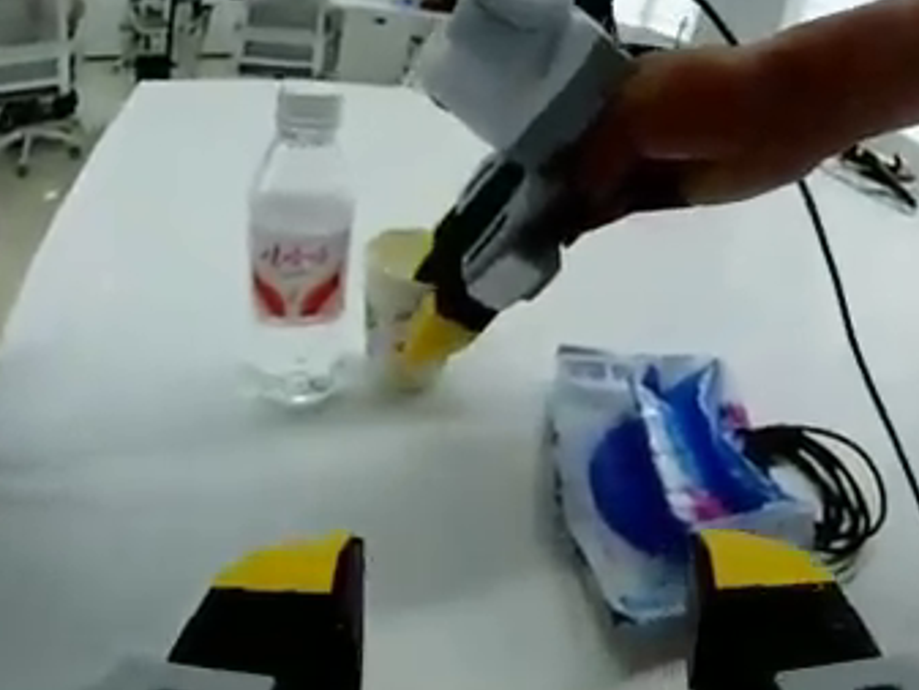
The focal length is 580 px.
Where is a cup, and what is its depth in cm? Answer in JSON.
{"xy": [399, 249], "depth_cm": 34.7}
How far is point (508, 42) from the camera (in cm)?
20.1
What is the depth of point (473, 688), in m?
0.195
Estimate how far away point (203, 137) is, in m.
0.652
